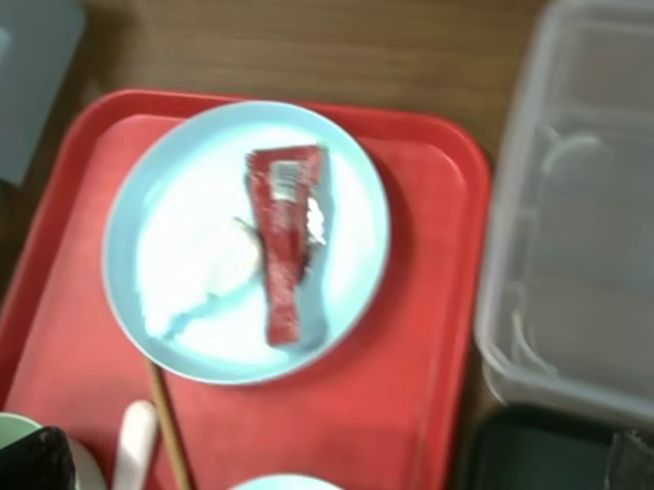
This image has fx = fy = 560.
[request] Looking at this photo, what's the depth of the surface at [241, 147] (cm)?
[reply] 38.1 centimeters
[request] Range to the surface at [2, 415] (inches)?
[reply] 12.3 inches
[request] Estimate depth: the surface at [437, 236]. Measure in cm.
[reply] 34.1 centimeters
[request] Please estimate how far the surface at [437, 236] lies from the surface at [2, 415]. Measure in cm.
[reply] 27.3 centimeters
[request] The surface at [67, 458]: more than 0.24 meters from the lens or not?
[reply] nope
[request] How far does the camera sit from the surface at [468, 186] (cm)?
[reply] 34.4 centimeters
